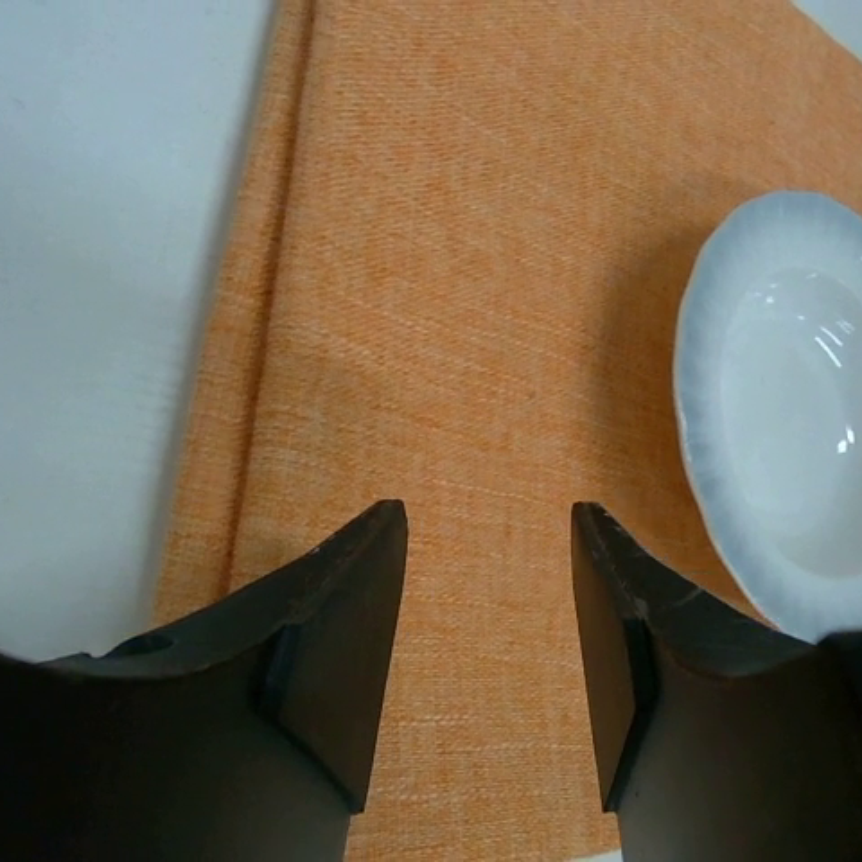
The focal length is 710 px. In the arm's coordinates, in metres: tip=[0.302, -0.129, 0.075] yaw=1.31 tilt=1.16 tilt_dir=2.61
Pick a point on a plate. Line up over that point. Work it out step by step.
Plate: at (826, 413)
Going straight down, the gripper lands at: (383, 534)
Offset right in the image ≈ 0.201 m
Offset up in the image ≈ 0.059 m
Image right, in the arm's axes = (cos(yaw), sin(yaw)) = (cos(1.31), sin(1.31)) = (0.258, 0.966)
Image up, in the arm's axes = (-sin(yaw), cos(yaw)) = (-0.966, 0.258)
Move = offset right × image right + offset up × image up = 0.201 × (0.258, 0.966) + 0.059 × (-0.966, 0.258) = (-0.005, 0.209) m
Goal = tip + move = (0.302, -0.129) + (-0.005, 0.209) = (0.297, 0.080) m
Distance to move = √((-0.005)² + 0.209²) = 0.209 m
Lined up before the move (within 0.02 m)? 0.209 ≥ 0.02, so no
